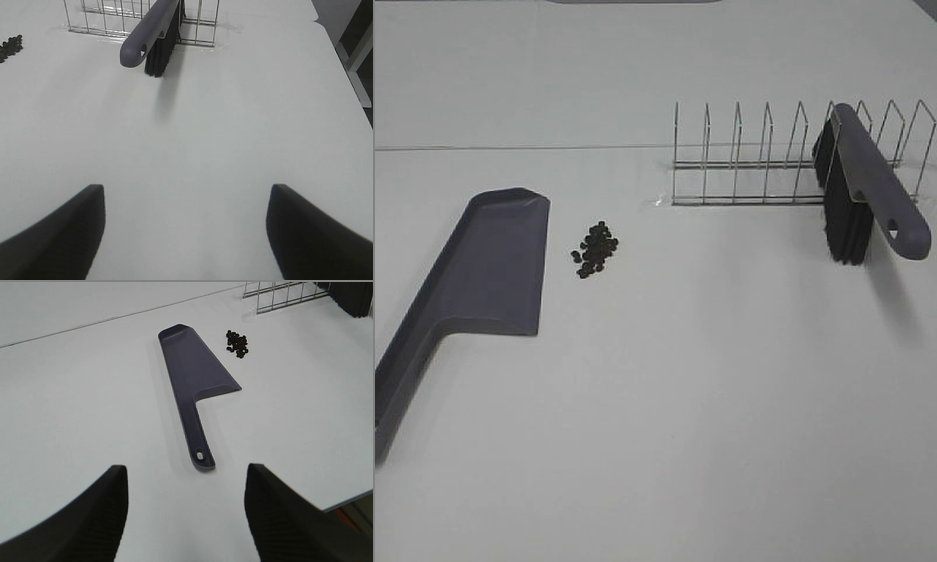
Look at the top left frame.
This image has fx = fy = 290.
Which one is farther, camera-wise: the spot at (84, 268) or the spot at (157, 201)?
In terms of distance to the camera, between the spot at (84, 268) and the spot at (157, 201) the larger belongs to the spot at (157, 201).
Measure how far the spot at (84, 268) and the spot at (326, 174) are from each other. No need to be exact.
The segment joining the spot at (84, 268) and the spot at (326, 174) has a length of 39 cm.
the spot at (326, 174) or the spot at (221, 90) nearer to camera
Between the spot at (326, 174) and the spot at (221, 90), the lens is nearest to the spot at (326, 174).
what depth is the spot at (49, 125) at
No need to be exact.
The camera sees the spot at (49, 125) at a depth of 44 cm.
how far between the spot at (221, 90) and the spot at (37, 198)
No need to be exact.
Between the spot at (221, 90) and the spot at (37, 198), the distance is 33 cm.
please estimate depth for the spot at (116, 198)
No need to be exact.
The distance between the lens and the spot at (116, 198) is 37 cm.
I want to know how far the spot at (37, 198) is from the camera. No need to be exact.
The spot at (37, 198) is at a depth of 36 cm.
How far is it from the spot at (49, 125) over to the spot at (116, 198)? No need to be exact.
The estimated distance from the spot at (116, 198) to the spot at (49, 125) is 16 cm.
